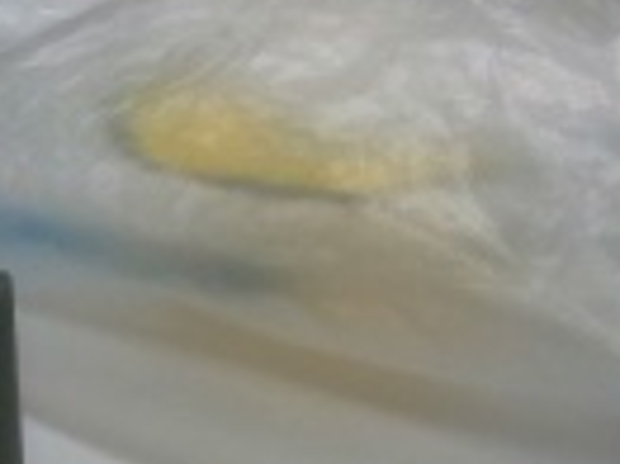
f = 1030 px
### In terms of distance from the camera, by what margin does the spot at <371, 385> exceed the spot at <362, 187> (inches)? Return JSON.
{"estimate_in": 1.6}

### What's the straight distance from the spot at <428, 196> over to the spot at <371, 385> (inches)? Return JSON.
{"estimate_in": 2.7}

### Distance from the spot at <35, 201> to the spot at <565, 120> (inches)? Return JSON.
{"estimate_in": 5.3}

